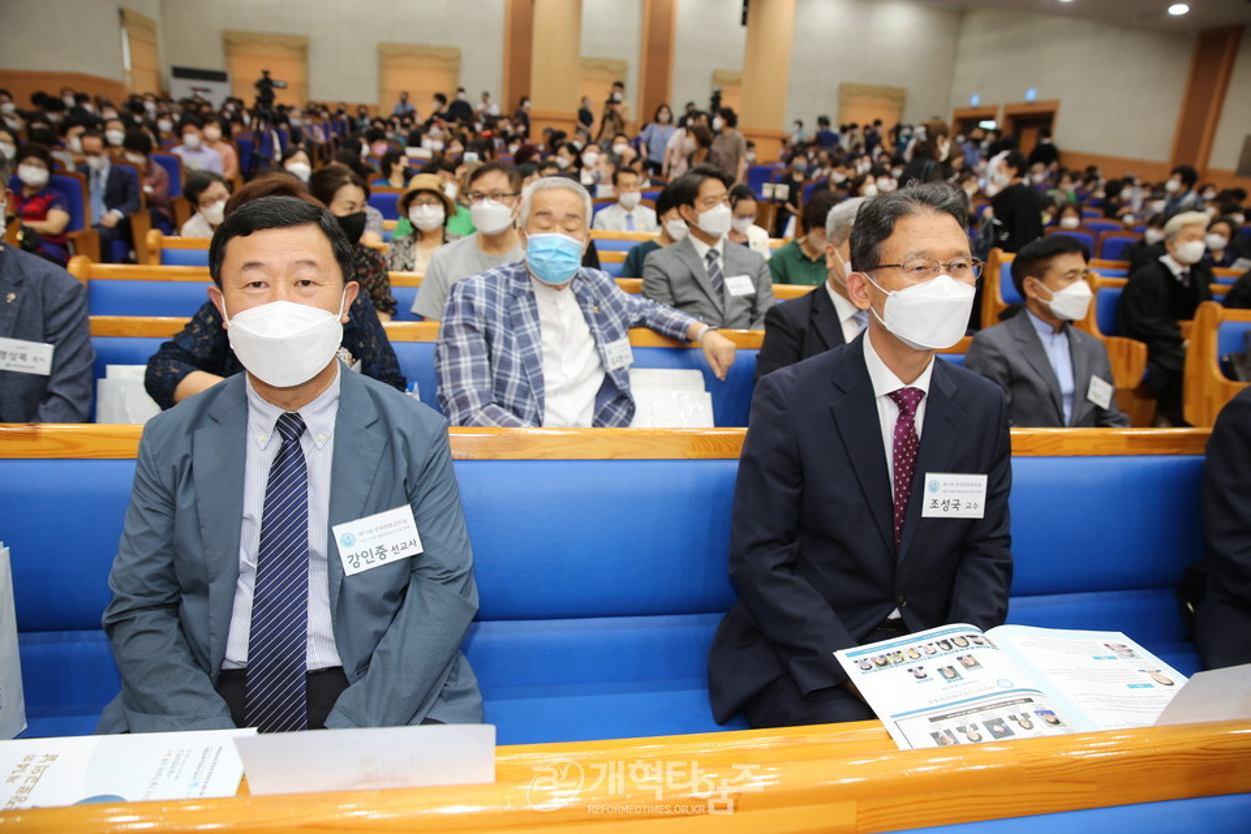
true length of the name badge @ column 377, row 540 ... 9.5 cm.
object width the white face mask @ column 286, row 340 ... 12.9 cm.
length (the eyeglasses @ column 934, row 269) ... 15.7 cm.
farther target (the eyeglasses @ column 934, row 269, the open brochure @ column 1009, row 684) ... The eyeglasses.
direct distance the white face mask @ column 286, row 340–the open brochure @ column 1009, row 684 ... 88.3 cm.
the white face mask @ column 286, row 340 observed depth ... 103.9 cm.
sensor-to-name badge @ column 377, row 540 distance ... 106.7 cm.
